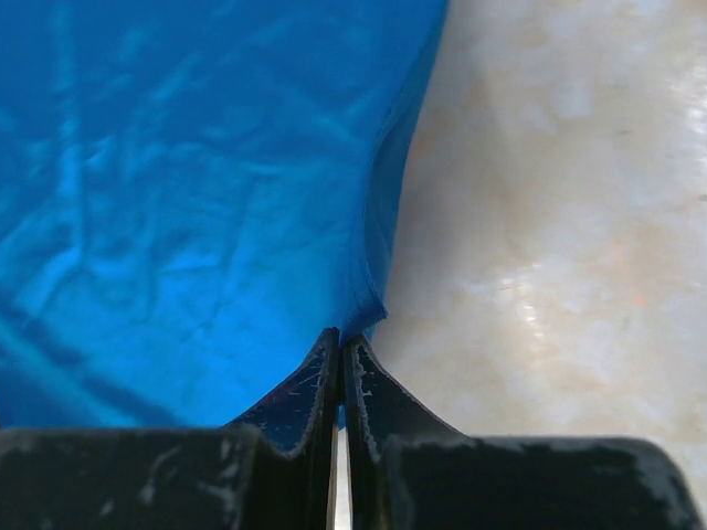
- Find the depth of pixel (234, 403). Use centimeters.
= 30.0
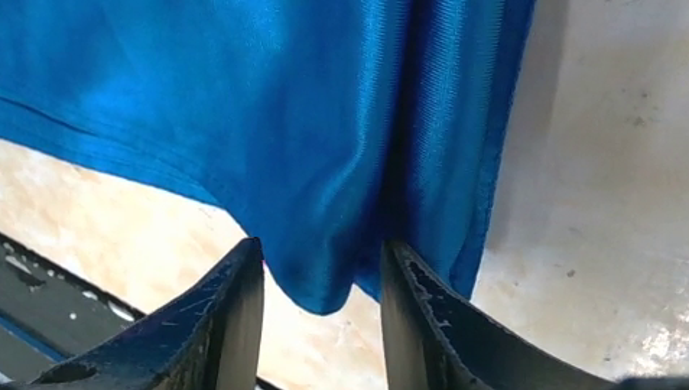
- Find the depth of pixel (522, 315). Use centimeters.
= 16.4
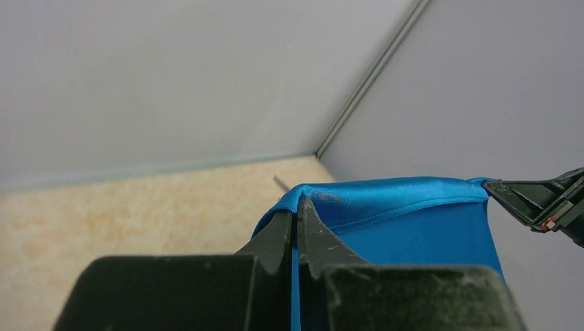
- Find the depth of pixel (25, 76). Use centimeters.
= 41.6
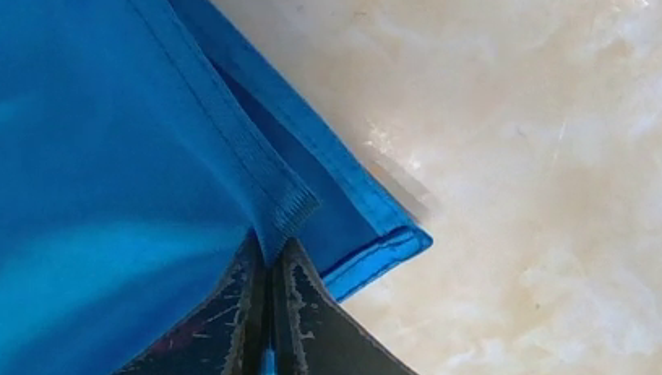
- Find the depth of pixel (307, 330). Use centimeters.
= 9.4
